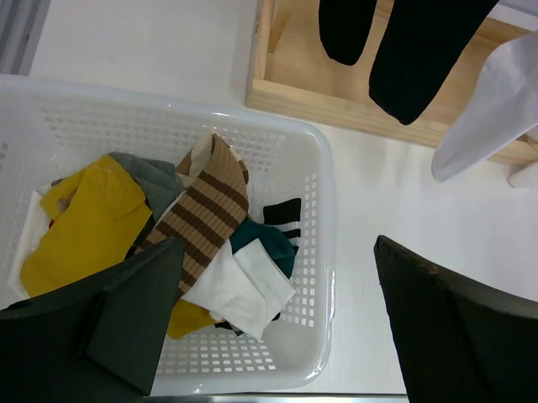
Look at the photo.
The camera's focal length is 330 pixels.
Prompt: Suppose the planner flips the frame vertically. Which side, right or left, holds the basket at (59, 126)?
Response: left

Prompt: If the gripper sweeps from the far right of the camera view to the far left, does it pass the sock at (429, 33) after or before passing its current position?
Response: before

